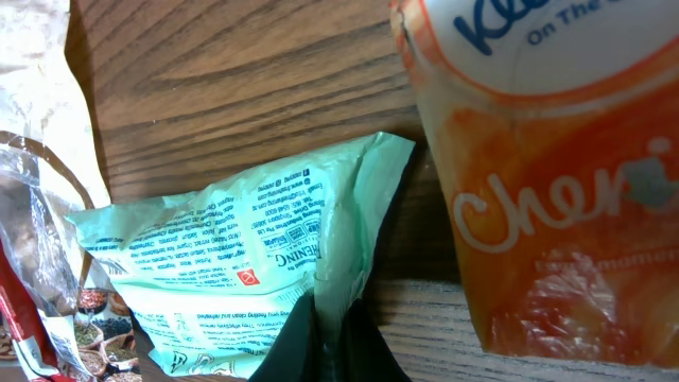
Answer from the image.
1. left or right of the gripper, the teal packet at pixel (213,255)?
left
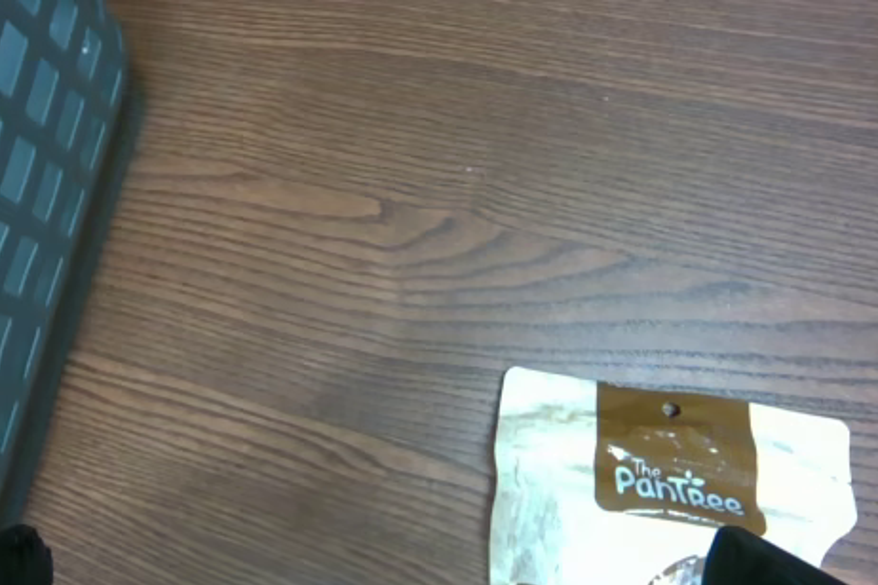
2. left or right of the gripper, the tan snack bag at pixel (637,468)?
right
